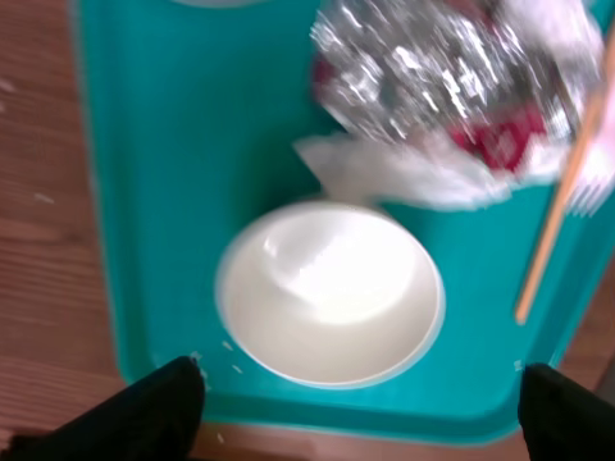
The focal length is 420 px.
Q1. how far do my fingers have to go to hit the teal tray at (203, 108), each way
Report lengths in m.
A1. Move 0.09 meters to the left, 0.03 meters up and 0.16 meters forward.

